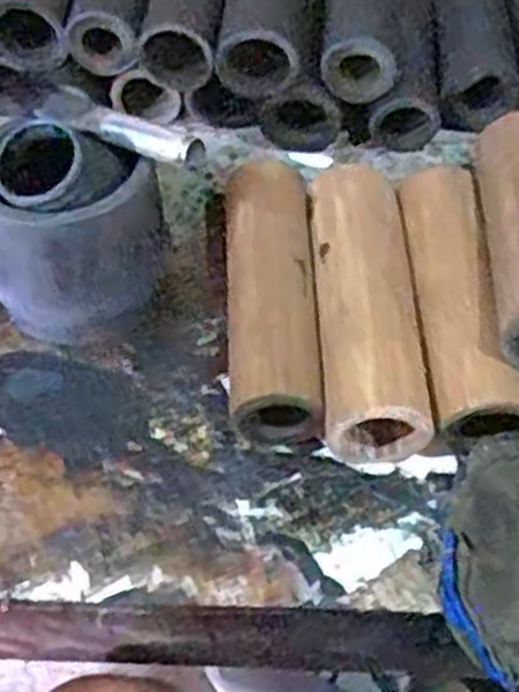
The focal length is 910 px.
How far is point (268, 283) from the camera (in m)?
0.51
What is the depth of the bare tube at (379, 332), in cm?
52.5
